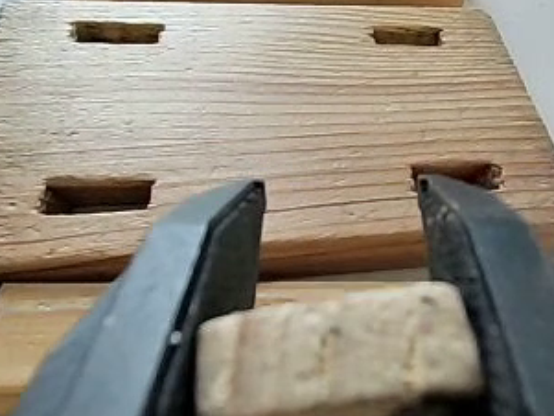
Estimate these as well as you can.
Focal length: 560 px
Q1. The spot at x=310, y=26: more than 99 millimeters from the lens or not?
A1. Yes.

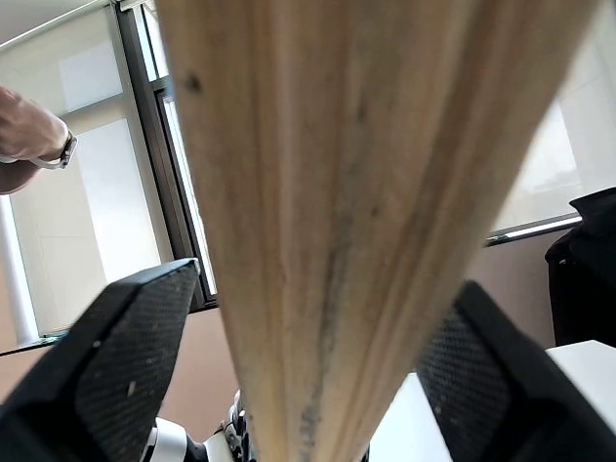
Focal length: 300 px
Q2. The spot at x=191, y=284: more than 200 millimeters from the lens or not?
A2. No.

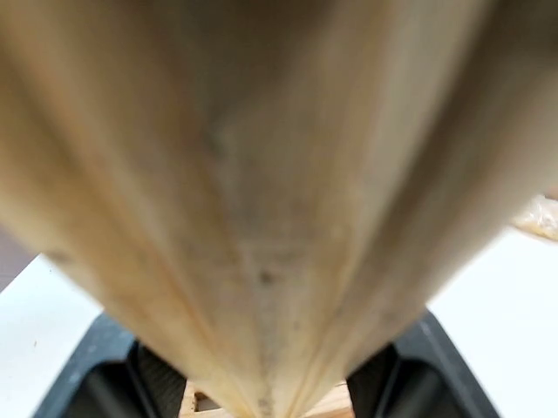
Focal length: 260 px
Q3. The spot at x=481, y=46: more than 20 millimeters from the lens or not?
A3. Yes.

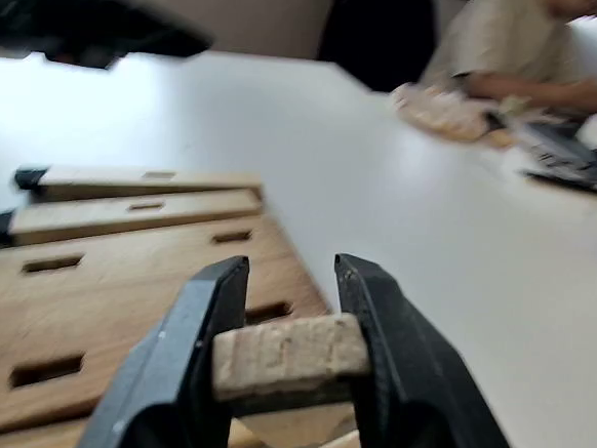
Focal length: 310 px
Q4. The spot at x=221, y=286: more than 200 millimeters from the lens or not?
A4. No.

